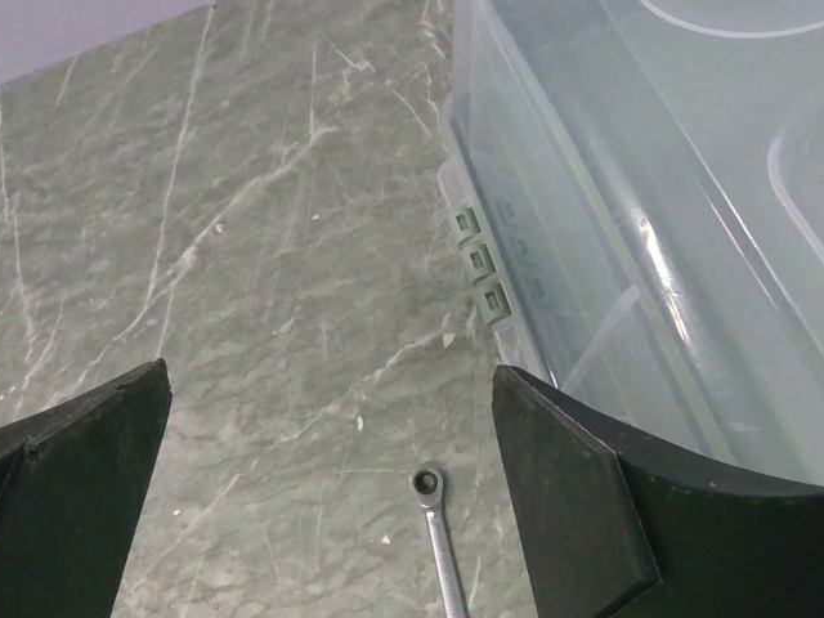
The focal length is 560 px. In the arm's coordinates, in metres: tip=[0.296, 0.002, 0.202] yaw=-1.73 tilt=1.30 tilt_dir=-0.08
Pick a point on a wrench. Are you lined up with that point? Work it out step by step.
Wrench: at (428, 479)
Where the gripper would land if it went straight down: (433, 469)
Error right in the picture ≈ -0.004 m
Error up in the picture ≈ -0.005 m
Picture right, in the arm's axes = (cos(yaw), sin(yaw)) = (cos(-1.73), sin(-1.73)) = (-0.159, -0.987)
Picture up, in the arm's axes = (-sin(yaw), cos(yaw)) = (0.987, -0.159)
Move = error right × picture right + error up × picture up = -0.004 × (-0.159, -0.987) + (-0.005) × (0.987, -0.159) = (-0.004, 0.005) m
Goal = tip + move = (0.296, 0.002) + (-0.004, 0.005) = (0.292, 0.007) m
Length of the move = √((-0.004)² + 0.005²) = 0.006 m
Lined up (within 0.02 m)? 0.006 < 0.02, so yes
